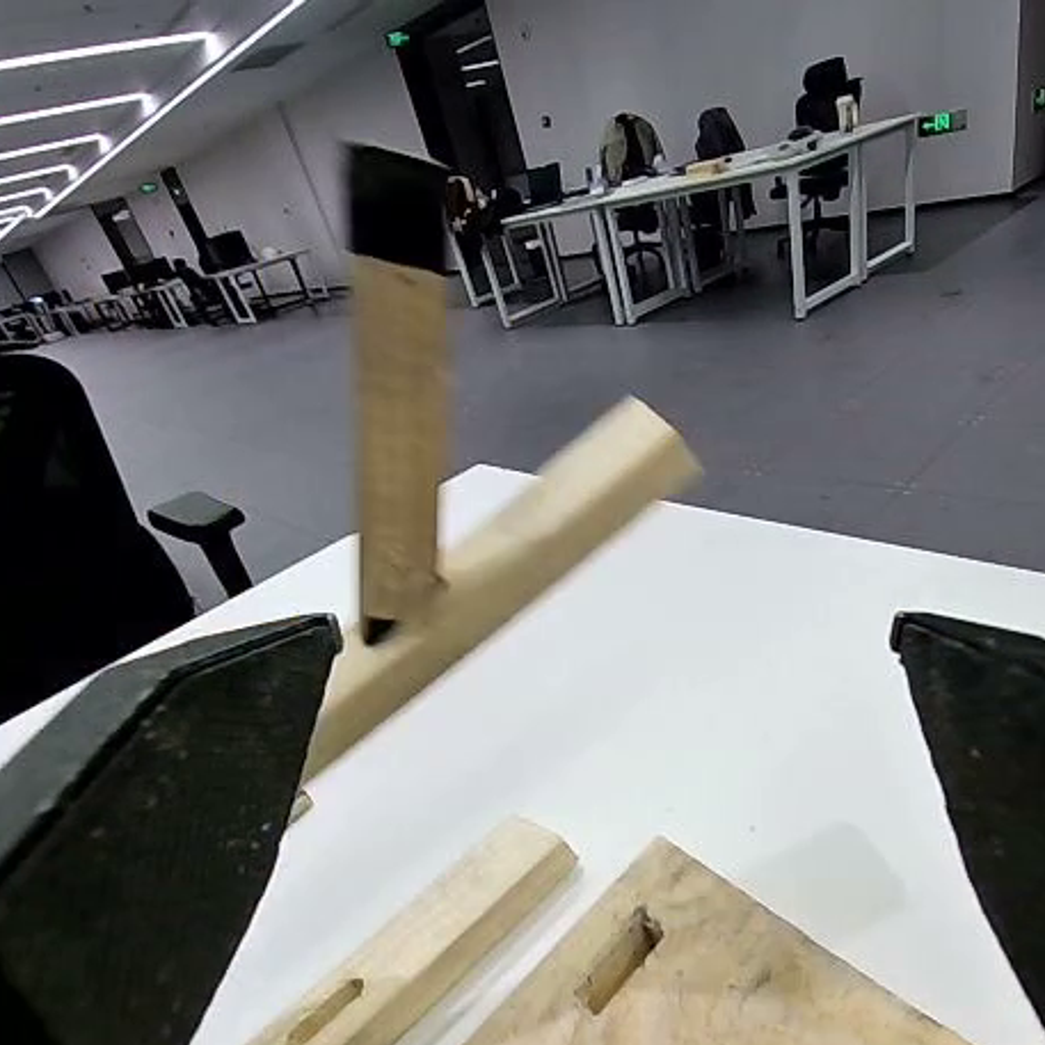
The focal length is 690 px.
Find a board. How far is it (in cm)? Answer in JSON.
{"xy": [325, 1041], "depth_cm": 25.3}
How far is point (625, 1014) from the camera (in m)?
0.23
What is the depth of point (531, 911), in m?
0.30
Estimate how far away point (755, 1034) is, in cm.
21.4
